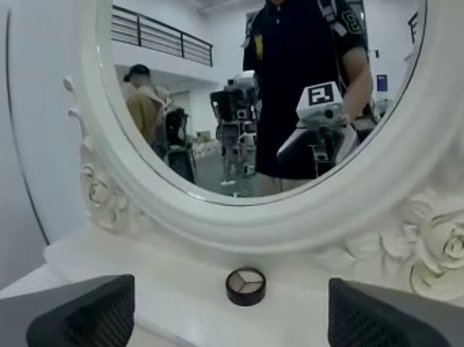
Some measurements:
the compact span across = 49 millimetres.
